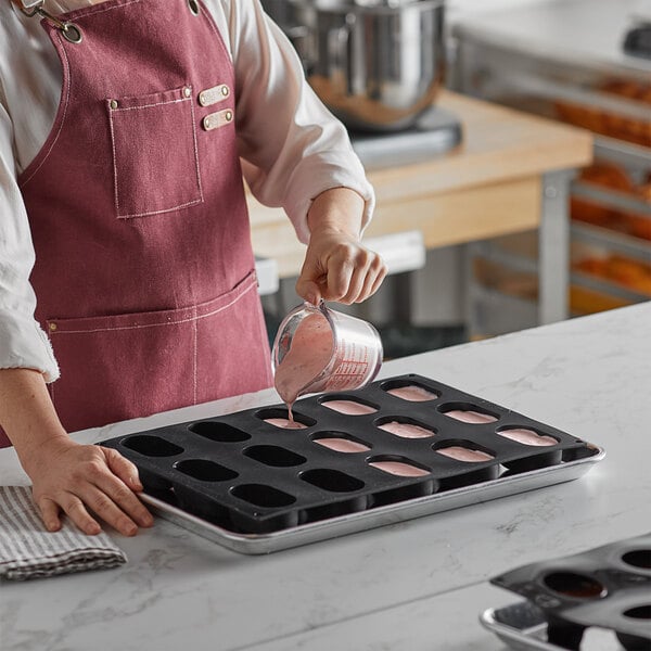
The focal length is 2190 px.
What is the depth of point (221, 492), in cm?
235.1
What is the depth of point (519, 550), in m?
2.31
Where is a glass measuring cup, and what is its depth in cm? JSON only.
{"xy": [323, 352], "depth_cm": 252.6}
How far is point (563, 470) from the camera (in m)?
2.45
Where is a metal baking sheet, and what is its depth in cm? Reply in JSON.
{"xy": [379, 512], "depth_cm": 234.5}
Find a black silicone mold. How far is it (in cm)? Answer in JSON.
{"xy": [322, 474], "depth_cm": 241.4}
